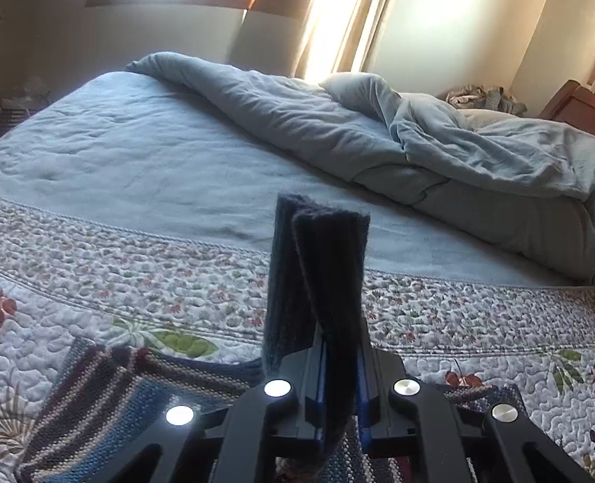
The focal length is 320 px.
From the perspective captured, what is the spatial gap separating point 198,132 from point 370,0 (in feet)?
3.71

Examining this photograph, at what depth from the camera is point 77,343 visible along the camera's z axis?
0.27 m

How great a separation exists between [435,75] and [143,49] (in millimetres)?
1668

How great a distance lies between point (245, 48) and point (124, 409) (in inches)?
67.07

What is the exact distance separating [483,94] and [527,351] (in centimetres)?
163.0

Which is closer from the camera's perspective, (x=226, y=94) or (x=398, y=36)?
(x=226, y=94)

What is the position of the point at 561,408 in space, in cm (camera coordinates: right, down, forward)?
(37.3, 24.8, 29.1)

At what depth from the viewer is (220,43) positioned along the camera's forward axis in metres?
1.43

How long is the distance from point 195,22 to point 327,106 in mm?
1121

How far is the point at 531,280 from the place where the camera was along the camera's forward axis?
0.53 metres

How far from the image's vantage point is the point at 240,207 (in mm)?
572

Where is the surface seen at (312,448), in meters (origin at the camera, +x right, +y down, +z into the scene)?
(0.002, 0.051, 0.066)

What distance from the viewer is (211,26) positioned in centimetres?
137.4

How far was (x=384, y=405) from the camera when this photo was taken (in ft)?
0.24

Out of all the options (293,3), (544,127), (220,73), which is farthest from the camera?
(293,3)

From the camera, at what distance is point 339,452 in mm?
243

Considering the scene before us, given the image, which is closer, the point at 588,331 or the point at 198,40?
the point at 588,331

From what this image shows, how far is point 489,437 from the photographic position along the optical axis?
0.06 m

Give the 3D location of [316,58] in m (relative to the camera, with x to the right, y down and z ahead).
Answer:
(0.070, -0.904, 1.387)

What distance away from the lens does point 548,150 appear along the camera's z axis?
597 mm

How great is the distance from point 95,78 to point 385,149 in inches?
42.56

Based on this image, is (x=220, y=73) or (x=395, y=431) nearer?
(x=395, y=431)

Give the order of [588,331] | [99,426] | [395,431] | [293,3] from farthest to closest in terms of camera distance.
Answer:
[293,3]
[588,331]
[99,426]
[395,431]
